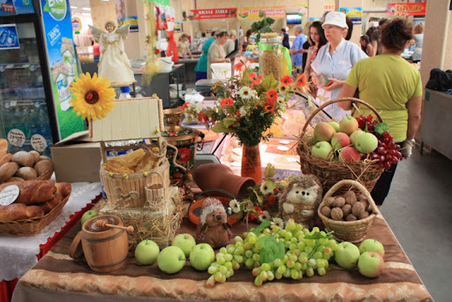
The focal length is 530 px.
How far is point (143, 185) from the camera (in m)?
1.600
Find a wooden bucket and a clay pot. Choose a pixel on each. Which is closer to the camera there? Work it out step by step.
Wooden bucket: pixel (102, 245), depth ≈ 147.2 cm
Clay pot: pixel (222, 179), depth ≈ 185.7 cm
Depths: 147.2 < 185.7
Closer to the camera: wooden bucket
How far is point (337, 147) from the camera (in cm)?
169.2
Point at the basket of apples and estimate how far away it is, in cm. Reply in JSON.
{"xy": [348, 149], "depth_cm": 166.4}
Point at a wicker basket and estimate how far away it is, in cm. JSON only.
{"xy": [337, 168], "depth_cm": 164.7}
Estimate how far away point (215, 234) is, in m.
1.587
